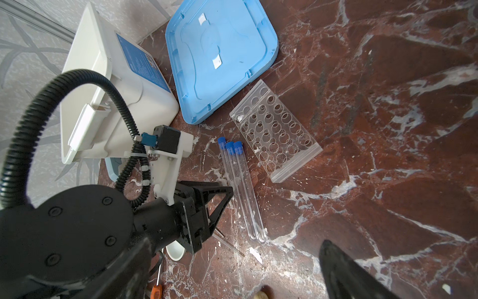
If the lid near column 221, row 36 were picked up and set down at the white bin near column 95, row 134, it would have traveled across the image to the left.
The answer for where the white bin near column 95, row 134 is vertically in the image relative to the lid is down.
